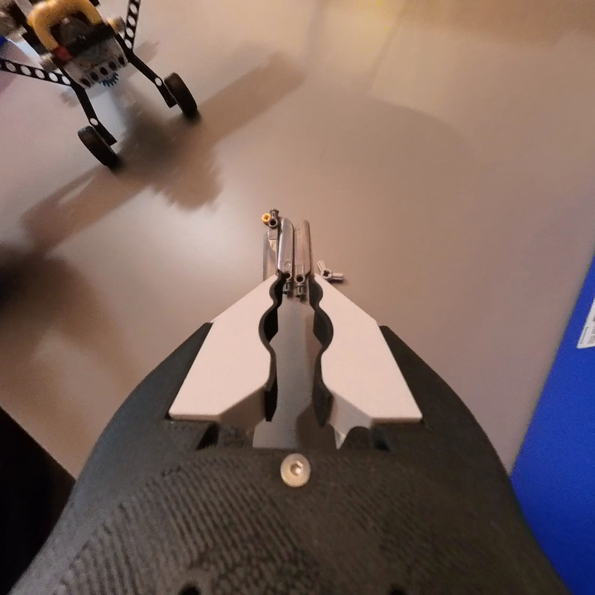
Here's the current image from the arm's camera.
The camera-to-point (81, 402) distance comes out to 17 cm.
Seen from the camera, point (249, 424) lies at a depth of 7 cm.
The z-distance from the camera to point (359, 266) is 18 cm.
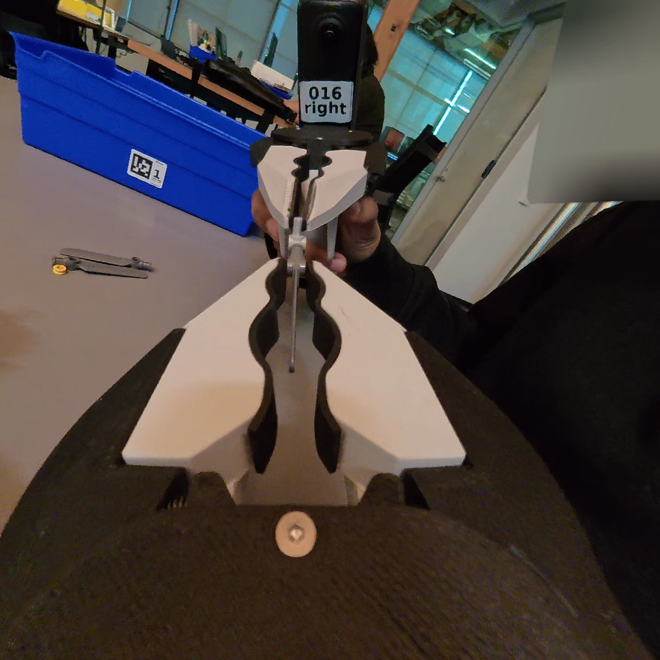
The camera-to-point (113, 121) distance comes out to 33 cm.
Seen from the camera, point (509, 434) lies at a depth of 7 cm.
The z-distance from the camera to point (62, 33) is 249 cm.
